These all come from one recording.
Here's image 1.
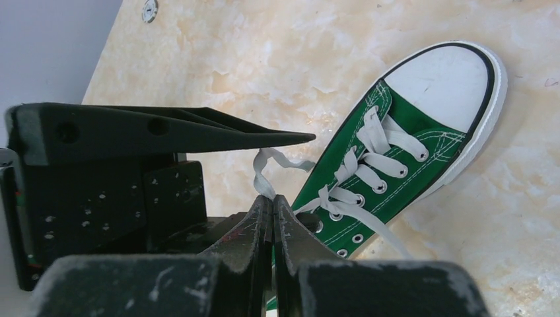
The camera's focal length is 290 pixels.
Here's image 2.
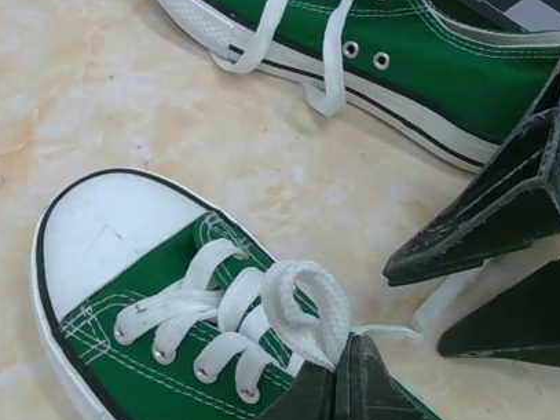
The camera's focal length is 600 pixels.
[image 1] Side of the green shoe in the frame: right.
